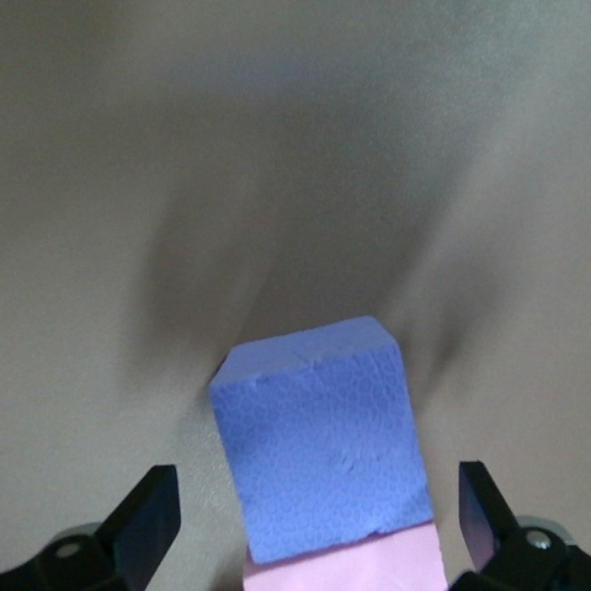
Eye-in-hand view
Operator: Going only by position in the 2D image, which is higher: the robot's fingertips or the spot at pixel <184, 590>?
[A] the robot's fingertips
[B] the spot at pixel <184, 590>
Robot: A
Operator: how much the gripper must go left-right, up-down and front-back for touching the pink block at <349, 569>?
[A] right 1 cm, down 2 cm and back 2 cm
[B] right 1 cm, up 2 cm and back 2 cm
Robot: A
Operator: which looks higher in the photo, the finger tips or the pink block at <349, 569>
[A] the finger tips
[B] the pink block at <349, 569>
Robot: A
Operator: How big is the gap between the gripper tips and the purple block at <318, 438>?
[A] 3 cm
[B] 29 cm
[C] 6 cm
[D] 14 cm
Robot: A
